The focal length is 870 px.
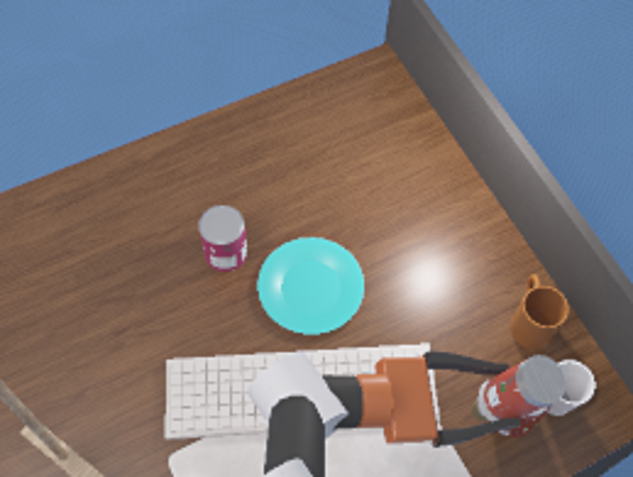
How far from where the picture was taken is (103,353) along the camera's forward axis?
1445mm

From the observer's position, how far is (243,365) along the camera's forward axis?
142.2 centimetres

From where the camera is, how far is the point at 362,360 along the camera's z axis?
1429 millimetres

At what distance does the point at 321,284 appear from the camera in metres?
1.507

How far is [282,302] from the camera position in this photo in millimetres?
1487

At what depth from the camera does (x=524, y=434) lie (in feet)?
4.512

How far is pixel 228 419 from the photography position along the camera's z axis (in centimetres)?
137.9

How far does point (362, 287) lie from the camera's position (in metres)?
1.493

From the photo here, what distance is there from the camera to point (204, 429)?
4.508 ft
